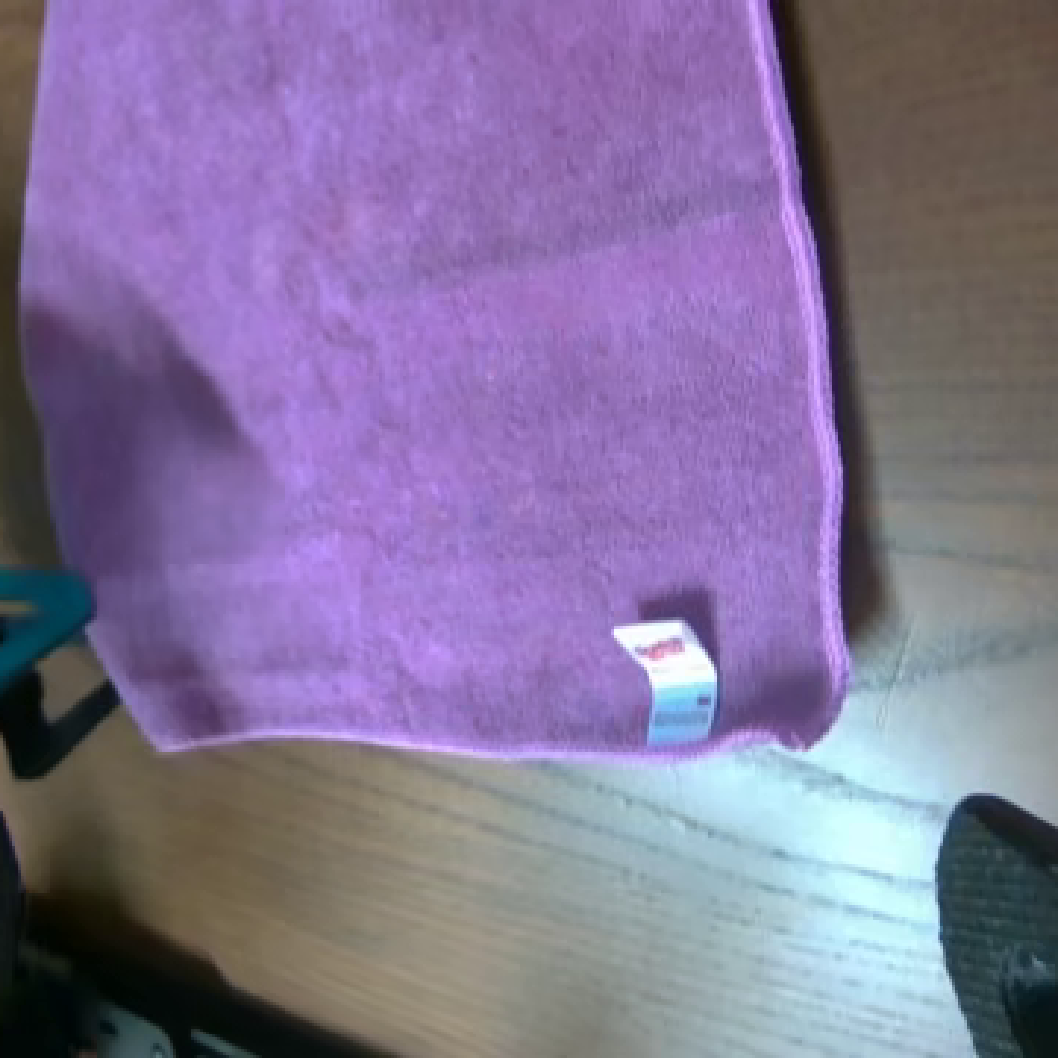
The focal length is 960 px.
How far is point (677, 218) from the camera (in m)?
0.227
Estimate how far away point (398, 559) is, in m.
0.302
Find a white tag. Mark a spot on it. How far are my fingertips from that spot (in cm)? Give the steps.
Where the fingertips would meet: pixel (462, 875), depth ≈ 9.5 cm
White tag: pixel (665, 648), depth ≈ 25.2 cm
Forward = object depth - fingertip depth = 25.2 - 9.5 = 15.7 cm
Right of the fingertips ≈ 5.3 cm
Down from the fingertips ≈ -0.2 cm
Total distance = √(forward² + right² + down²) = √(15.7² + 5.3² + (-0.2)²) = 16.6 cm
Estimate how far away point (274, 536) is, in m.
0.330
